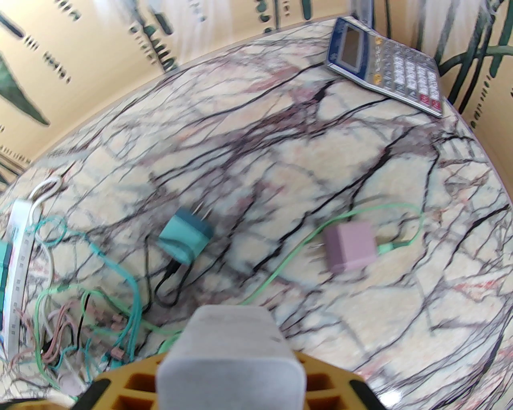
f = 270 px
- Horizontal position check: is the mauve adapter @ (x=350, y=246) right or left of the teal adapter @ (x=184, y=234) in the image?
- Right
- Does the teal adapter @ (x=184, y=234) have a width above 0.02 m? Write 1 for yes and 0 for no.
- 1
